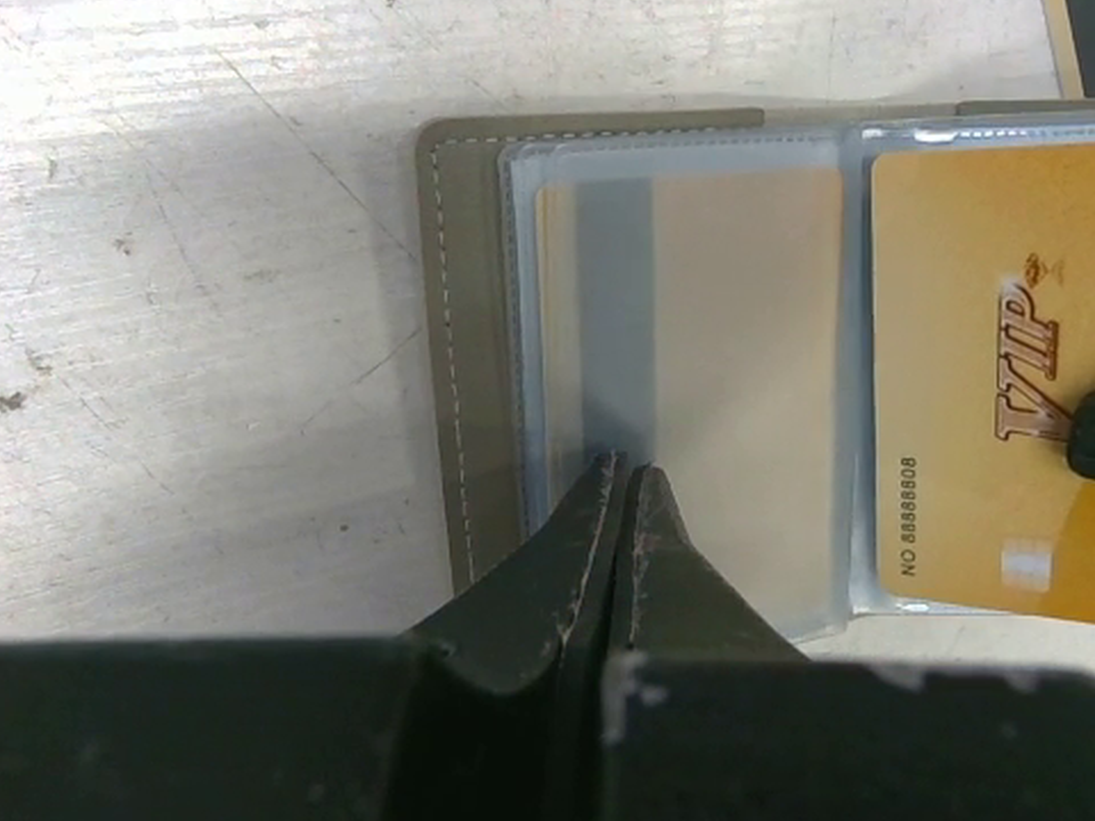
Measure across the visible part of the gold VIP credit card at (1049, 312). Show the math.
Physical span ≈ 8.1 cm
Endpoints: (1049, 144), (1049, 616)
Span in pixels = 616 − 144 = 472 px
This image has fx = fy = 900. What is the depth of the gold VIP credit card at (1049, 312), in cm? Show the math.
Distance = focal length × physical span / span in pixels = 900 × 8.1 / 472 = 15.4 cm
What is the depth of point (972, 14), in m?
0.172
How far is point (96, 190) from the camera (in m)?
0.119
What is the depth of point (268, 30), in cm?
12.3
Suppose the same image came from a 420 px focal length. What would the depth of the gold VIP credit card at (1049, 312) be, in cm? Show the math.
Distance = focal length × physical span / span in pixels = 420 × 8.1 / 472 = 7.2 cm
